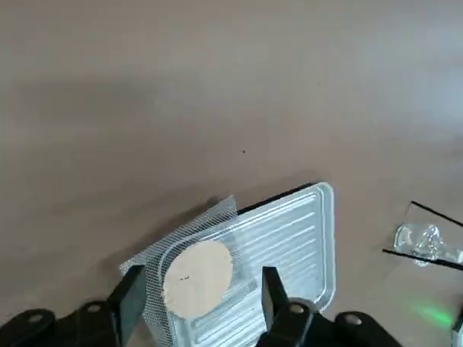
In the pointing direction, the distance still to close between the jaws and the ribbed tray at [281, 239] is 21.3 cm.
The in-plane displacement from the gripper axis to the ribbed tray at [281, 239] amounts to 8.1 cm right and 4.9 cm down.
